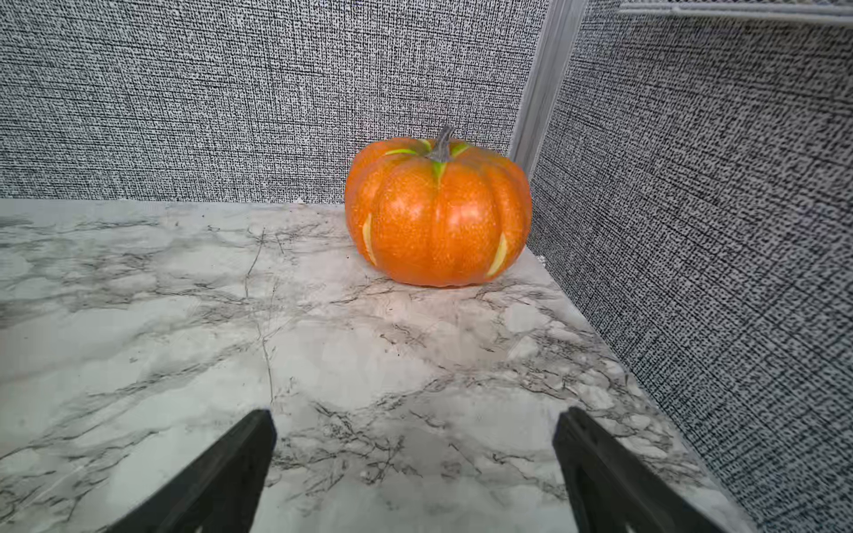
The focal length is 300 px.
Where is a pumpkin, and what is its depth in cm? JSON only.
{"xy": [436, 198], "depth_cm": 27.4}
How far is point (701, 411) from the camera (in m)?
0.266
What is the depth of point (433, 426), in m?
0.236
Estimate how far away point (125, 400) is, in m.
0.229
